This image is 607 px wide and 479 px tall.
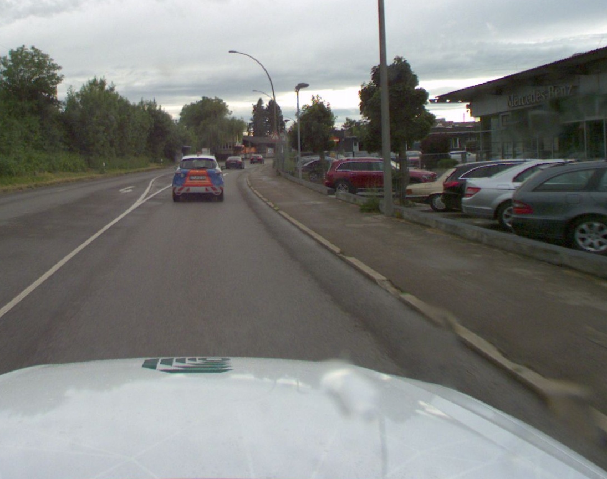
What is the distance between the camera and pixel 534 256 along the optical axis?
796cm

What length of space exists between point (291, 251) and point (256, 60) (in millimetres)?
36591

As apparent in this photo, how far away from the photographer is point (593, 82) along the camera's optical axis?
2557 centimetres

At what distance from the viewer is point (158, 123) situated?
69.8m

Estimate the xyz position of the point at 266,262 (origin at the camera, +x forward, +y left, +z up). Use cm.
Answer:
(773, 58, -31)

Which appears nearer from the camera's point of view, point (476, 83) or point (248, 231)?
point (248, 231)

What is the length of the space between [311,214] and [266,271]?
6071mm

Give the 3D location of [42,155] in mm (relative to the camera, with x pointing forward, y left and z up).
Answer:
(31249, 16609, 5029)

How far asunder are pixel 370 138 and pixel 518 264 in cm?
1242

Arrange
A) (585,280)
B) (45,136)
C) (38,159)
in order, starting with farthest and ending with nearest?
(45,136), (38,159), (585,280)

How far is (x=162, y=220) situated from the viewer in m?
12.0

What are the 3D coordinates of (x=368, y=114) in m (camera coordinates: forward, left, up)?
(19.16, -2.09, 4.30)

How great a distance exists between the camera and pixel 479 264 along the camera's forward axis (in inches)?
297

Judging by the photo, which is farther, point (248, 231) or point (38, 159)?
point (38, 159)

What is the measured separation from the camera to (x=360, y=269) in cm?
739

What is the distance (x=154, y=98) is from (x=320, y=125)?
44830 mm

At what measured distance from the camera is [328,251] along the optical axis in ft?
28.7

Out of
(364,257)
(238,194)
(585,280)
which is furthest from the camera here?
(238,194)

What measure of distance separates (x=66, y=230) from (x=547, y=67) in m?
22.5

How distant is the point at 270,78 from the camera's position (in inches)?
1663

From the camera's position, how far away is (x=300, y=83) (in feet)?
88.1

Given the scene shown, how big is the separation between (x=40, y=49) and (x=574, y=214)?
34267 millimetres

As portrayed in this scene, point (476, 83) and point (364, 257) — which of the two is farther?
point (476, 83)
